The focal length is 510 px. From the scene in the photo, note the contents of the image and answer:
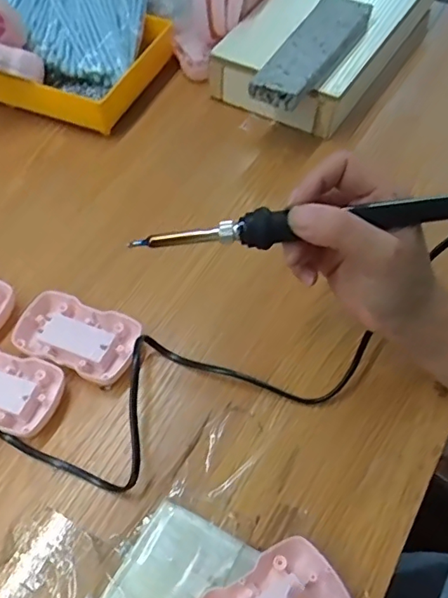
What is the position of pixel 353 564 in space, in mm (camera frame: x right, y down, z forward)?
(77, 157, 286)

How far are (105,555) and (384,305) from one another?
0.727 feet

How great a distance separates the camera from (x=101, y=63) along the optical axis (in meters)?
0.515

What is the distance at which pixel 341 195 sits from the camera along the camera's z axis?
0.317 metres

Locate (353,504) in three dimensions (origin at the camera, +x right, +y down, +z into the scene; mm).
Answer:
(80, 129, 305)

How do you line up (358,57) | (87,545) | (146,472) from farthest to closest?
(358,57), (146,472), (87,545)

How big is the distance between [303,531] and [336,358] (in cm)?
12.7

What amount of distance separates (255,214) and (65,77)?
12.83 inches

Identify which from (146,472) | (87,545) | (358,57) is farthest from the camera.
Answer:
(358,57)

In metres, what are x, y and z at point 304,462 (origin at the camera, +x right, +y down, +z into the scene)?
(0.052, 0.107, 0.321)

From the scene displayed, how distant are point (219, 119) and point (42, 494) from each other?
0.390 m

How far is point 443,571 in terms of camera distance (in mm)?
404

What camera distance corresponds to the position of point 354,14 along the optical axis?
0.521 meters

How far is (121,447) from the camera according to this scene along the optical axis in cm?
32.1

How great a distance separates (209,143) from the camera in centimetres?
51.5

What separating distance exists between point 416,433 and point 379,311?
0.310 feet

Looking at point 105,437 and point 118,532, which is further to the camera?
point 105,437

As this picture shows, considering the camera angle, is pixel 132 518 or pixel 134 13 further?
pixel 134 13

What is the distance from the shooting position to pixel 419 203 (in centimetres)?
29.8

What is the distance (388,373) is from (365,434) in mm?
51

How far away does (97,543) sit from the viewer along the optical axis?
0.284 metres

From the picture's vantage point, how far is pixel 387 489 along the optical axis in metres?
0.312

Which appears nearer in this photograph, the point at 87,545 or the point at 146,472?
the point at 87,545
